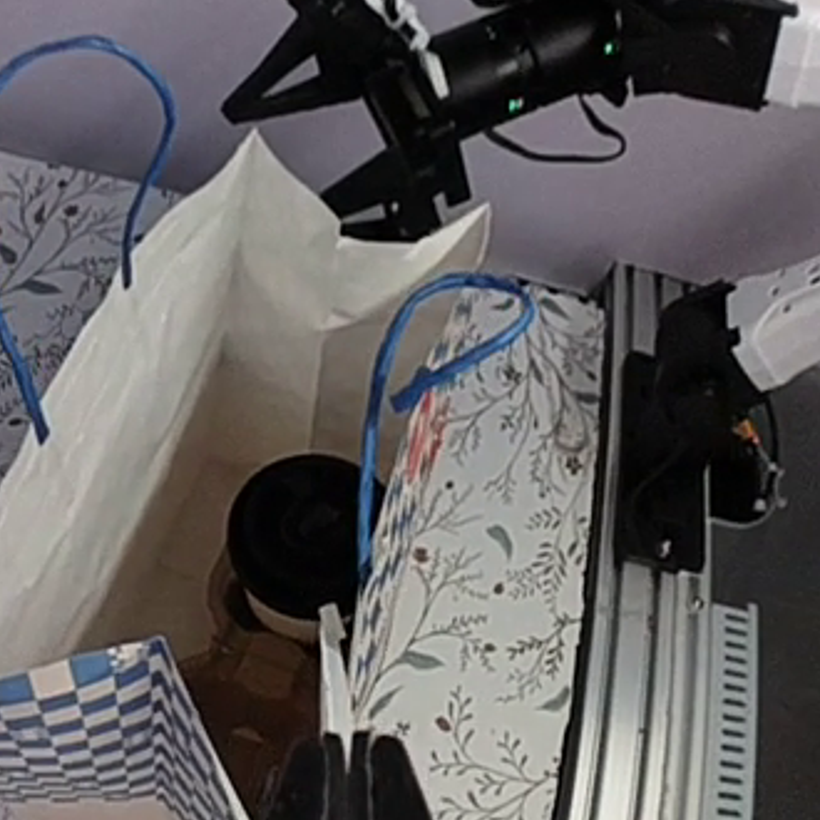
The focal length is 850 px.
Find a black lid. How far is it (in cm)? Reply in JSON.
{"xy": [291, 515], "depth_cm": 41.8}
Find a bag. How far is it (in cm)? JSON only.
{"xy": [88, 565], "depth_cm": 32.8}
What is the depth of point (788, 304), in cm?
47.6
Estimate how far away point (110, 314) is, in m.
0.303
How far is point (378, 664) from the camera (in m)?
0.499
